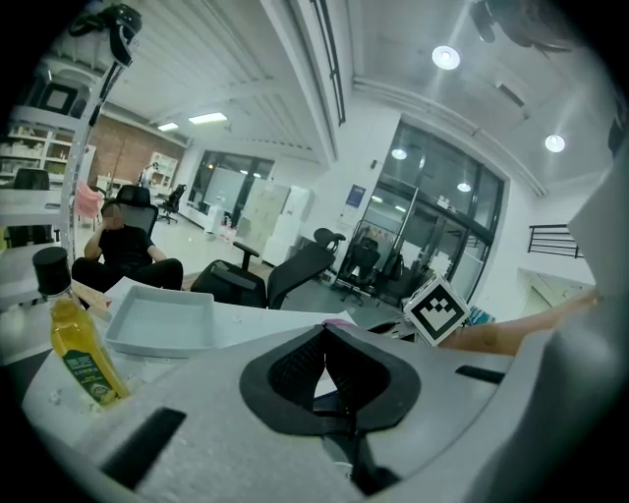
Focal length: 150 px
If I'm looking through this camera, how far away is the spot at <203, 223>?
367.0 centimeters

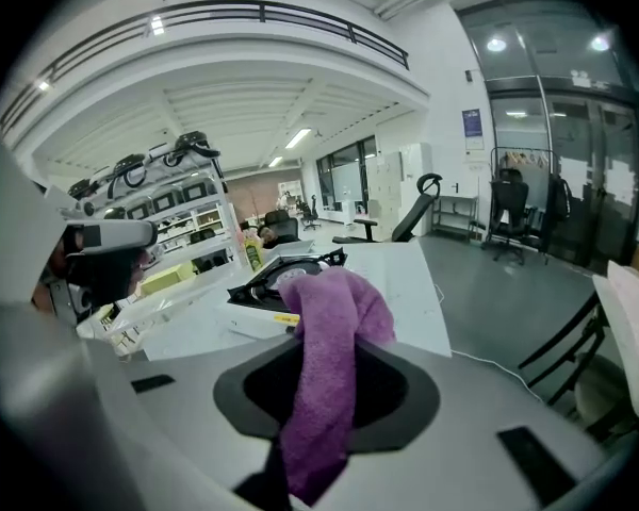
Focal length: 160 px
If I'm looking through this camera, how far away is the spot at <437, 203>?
238.0 centimeters

